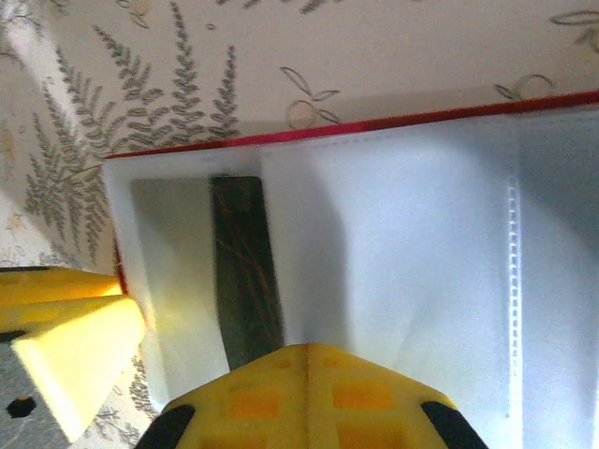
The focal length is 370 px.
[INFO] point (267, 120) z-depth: 10.2 centimeters
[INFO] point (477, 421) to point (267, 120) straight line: 9.1 centimeters
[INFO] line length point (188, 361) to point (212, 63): 10.0 centimeters
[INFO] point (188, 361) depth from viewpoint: 12.9 centimeters
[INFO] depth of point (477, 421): 8.2 centimeters
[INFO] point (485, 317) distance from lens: 7.5 centimeters
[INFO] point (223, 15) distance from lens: 10.4 centimeters
